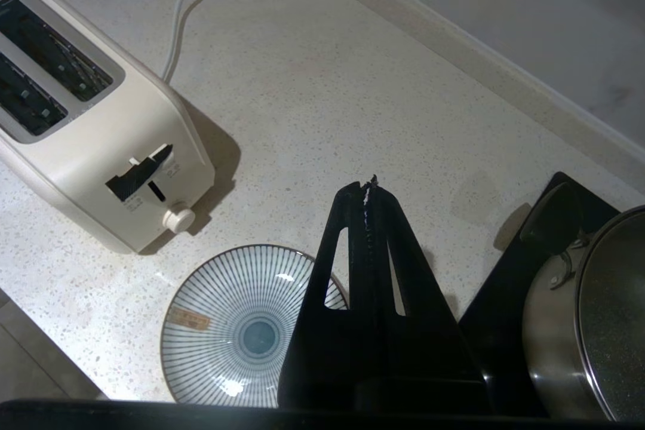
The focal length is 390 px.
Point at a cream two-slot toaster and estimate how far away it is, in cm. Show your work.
Location: (71, 122)
Endpoints: (17, 175), (119, 47)
Span in the image = √((119 − 17)² + (175 − 47)²) = 164 px
True span ≈ 12.7 cm
Distance from the camera = focal length × true span ÷ span in the image = 390 × 12.7 ÷ 164 = 30.2 cm
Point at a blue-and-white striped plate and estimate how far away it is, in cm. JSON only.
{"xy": [230, 328], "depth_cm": 38.9}
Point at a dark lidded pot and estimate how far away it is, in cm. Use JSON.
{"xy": [629, 311], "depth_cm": 37.1}
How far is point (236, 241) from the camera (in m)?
0.432
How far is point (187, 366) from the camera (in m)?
0.367
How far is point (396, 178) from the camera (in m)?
0.482
